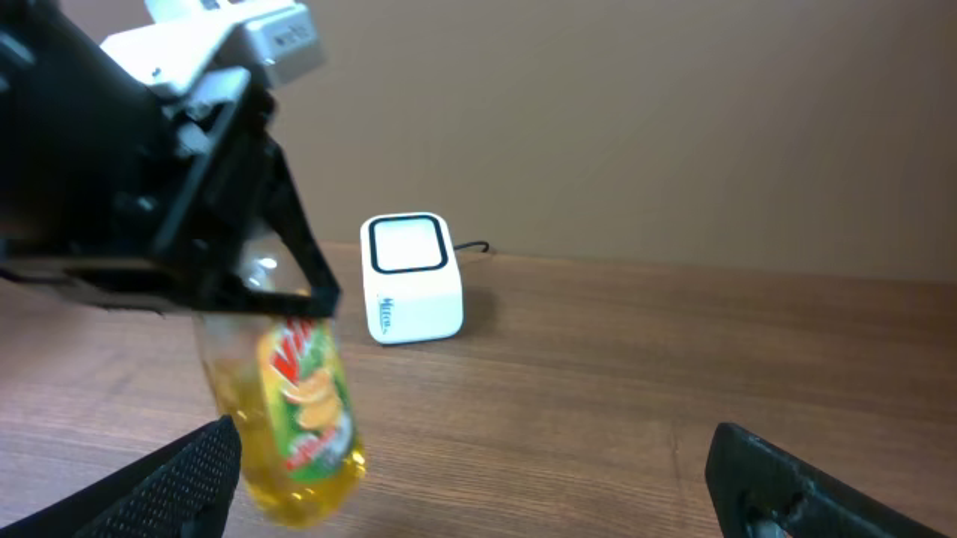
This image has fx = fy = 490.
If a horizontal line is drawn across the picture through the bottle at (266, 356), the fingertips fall below it.
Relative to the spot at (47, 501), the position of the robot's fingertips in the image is higher.
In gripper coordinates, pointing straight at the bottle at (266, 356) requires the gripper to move down.
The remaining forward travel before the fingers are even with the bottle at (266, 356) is 7.8 centimeters.
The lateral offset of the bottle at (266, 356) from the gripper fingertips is 7.8 centimeters to the left.
